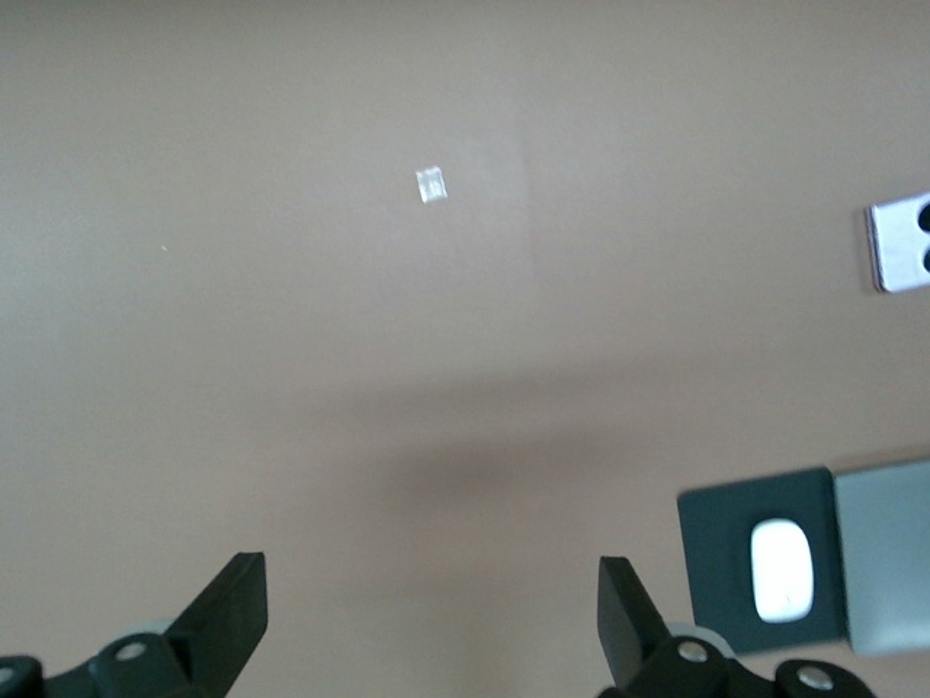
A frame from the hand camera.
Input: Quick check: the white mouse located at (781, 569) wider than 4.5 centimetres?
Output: Yes.
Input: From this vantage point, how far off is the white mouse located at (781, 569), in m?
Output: 0.586 metres.
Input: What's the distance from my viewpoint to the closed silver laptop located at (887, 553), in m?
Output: 0.582 metres.
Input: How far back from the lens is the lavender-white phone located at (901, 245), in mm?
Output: 541 millimetres.
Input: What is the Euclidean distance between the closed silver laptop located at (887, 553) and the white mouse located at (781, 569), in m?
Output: 0.110 metres.
